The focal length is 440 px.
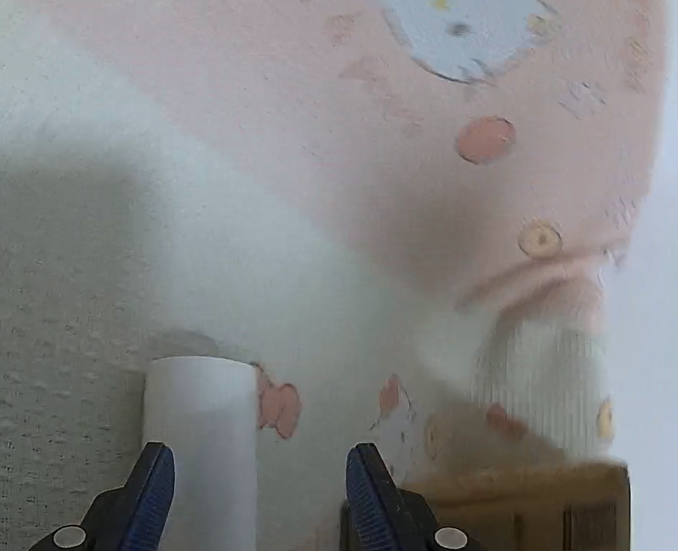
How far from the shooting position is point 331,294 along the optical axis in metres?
0.30

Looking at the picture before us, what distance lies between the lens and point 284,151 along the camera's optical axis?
11.38 inches

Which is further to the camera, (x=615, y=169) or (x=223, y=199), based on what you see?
(x=615, y=169)

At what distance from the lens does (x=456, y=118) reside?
0.37 metres

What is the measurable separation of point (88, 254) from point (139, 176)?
1.85 inches

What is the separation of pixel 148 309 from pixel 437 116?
0.30 metres

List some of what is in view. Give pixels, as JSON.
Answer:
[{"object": "roll", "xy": [201, 494]}]

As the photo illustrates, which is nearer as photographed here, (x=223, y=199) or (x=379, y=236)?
(x=223, y=199)

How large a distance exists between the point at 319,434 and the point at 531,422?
1.238ft

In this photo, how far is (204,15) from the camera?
0.23 m

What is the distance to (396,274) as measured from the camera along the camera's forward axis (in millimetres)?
443

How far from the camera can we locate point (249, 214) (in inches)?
9.26

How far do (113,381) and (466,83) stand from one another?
34.9cm

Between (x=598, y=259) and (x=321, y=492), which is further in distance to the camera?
(x=598, y=259)

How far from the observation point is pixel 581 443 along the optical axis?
18.17 inches

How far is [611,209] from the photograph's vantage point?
0.51 metres

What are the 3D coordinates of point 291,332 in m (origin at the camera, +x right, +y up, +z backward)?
(-0.027, -0.032, -0.242)

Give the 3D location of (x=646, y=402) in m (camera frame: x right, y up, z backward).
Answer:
(0.485, -0.167, -0.537)
